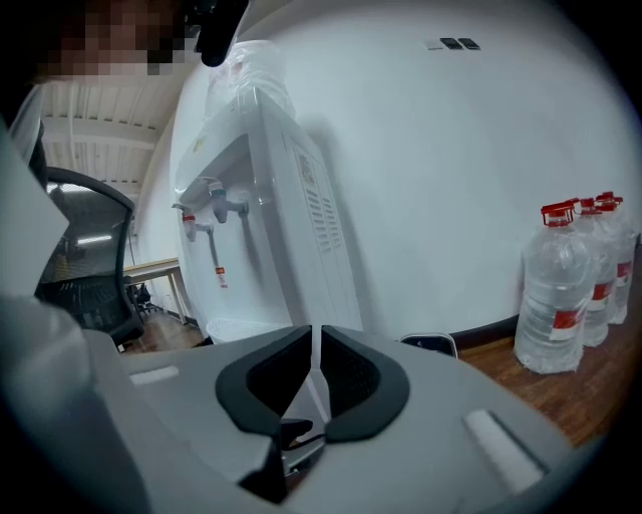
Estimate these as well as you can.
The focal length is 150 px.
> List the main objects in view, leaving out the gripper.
Water dispenser, water bottles, office chair, table
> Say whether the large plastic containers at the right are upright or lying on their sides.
Upright
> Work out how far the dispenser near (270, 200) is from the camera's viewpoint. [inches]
Approximately 7 in.
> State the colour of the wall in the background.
The wall is white.
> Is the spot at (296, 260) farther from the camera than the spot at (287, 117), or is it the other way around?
It would be the spot at (287, 117).
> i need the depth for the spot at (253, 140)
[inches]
Roughly 6 in.
